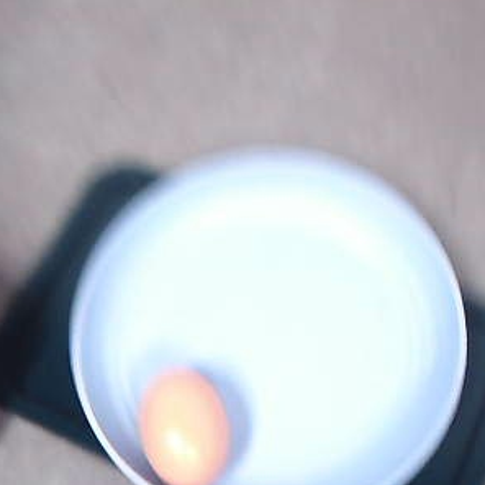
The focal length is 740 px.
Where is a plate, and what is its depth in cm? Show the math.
Position in the image: (271, 271)
Opposite edges: (71, 340), (464, 340)
Size in the image = 464 - 71 = 393 px
Actual size ≈ 19.7 cm
Distance = focal length * actual size / size in the image = 740 * 19.7 / 393 = 37.1 cm
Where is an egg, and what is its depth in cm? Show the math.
Position in the image: (184, 423)
Opposite edges: (141, 430), (230, 430)
Size in the image = 230 - 141 = 89 px
Actual size ≈ 4.2 cm
Distance = focal length * actual size / size in the image = 740 * 4.2 / 89 = 34.9 cm
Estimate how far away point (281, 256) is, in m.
0.411
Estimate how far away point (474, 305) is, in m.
0.400
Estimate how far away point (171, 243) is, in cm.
40.9
